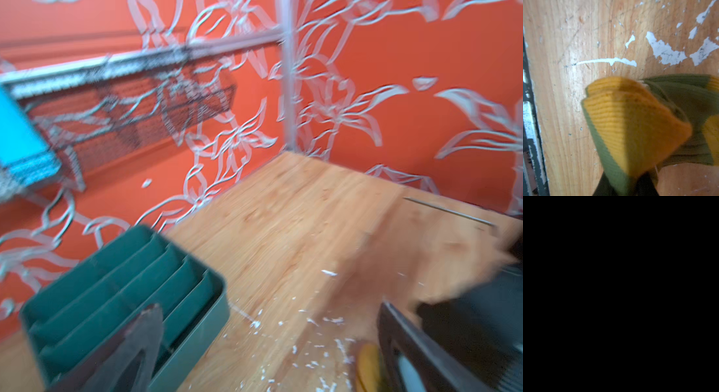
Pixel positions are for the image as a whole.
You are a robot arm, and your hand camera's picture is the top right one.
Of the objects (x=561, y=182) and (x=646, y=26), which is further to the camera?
(x=561, y=182)

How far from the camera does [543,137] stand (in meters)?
0.11

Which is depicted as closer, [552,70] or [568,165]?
[552,70]

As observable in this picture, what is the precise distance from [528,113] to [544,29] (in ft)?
0.24

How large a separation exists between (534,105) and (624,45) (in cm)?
9.7

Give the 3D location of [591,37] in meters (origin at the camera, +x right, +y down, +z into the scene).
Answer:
(-0.023, -0.045, 0.086)

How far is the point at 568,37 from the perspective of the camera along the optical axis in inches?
3.39

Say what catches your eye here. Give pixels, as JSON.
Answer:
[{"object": "olive green sock", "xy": [641, 122]}]

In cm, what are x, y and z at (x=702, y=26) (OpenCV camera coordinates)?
(6.6, -5.4, 8.5)

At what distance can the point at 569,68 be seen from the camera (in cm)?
9.3

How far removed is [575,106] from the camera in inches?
4.02

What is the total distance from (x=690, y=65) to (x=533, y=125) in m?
0.16

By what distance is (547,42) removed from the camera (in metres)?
0.09

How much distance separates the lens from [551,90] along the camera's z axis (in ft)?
0.32

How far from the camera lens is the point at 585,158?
118 millimetres

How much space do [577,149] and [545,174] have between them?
53mm

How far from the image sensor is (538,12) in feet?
0.27
